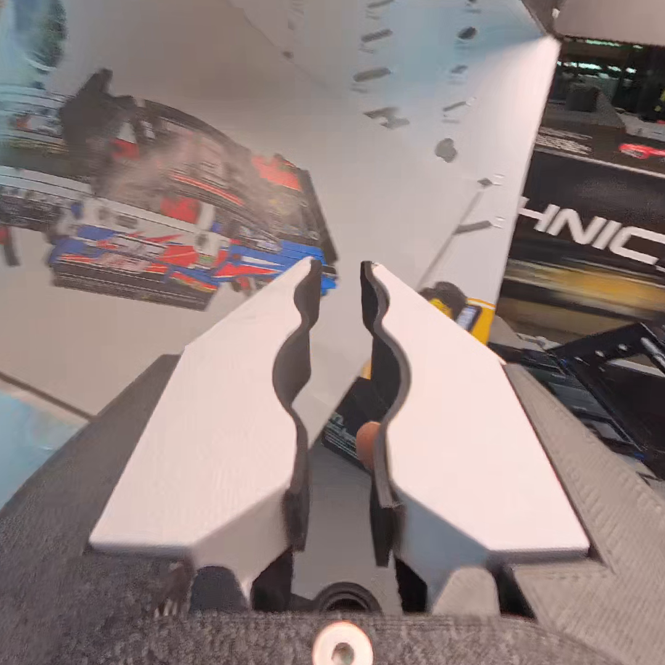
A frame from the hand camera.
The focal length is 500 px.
Check the photo: how much farther is pixel 250,333 than pixel 277,428? Tell me briefly. 21 millimeters behind.
Work out whether pixel 277,516 or pixel 312,197 is the more distant one. Answer in a sentence. I think pixel 312,197.
Using depth, how far is pixel 241,28 from pixel 376,215? Answer in a sentence. My estimate is 105 millimeters.
what depth is pixel 600,79 at
Answer in a sentence. That's 1908 millimeters.
How far is pixel 241,28 from where the picture was taken? Tell me briefly. Roughly 223 millimeters from the viewpoint.
I want to know how far pixel 376,215 is from the camera. Tell me briefly. Roughly 231 millimeters from the viewpoint.
